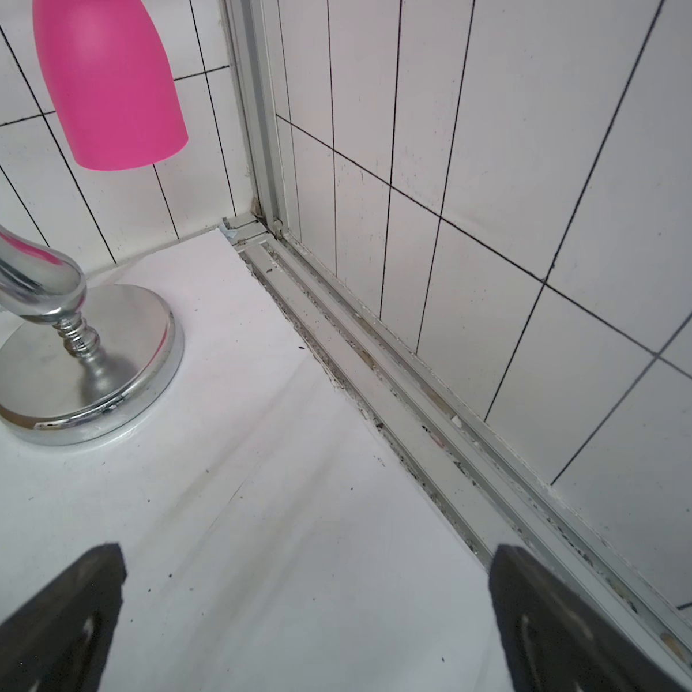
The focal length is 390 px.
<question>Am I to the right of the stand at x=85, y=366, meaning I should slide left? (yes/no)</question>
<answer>yes</answer>
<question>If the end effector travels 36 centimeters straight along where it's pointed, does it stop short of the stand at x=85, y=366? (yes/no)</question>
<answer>no</answer>
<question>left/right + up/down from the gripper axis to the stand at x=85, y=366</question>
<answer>17.6 centimeters to the left; 5.9 centimeters down</answer>
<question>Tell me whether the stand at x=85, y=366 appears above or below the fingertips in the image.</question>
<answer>above</answer>
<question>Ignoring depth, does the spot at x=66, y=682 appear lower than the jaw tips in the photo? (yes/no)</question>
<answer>yes</answer>
